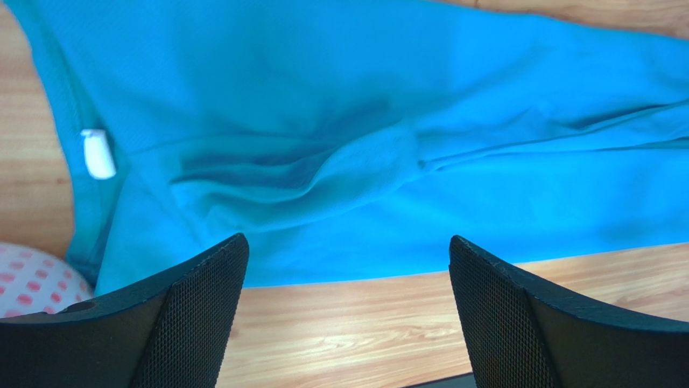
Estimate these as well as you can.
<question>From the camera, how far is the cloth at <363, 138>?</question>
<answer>22.4 centimeters.</answer>
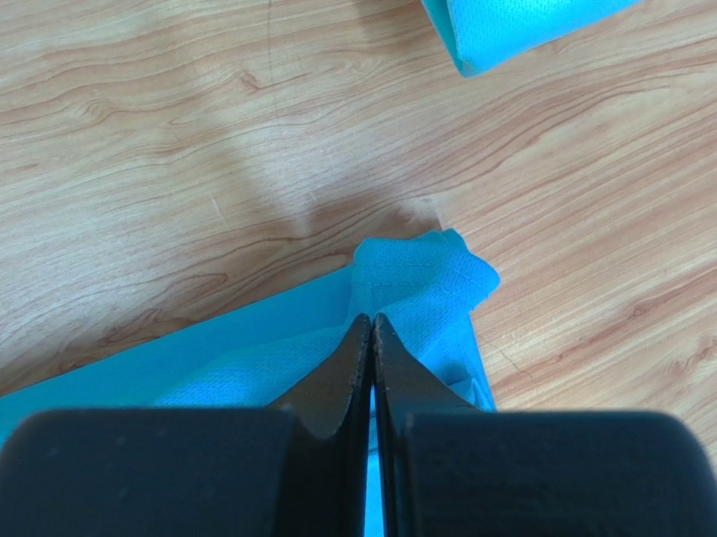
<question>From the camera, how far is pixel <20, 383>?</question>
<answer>19.2 centimeters.</answer>
